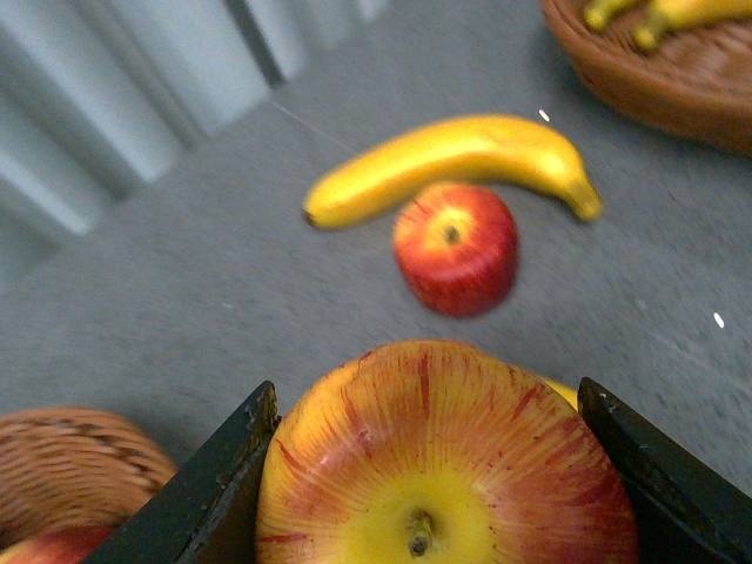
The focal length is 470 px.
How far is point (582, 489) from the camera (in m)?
0.07
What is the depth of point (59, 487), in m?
0.24
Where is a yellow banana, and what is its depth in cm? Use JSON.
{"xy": [491, 147], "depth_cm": 29.6}
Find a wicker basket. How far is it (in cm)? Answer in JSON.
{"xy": [76, 464], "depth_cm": 22.8}
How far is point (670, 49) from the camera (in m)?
0.32
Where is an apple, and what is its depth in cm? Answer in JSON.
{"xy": [429, 451], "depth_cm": 7.1}
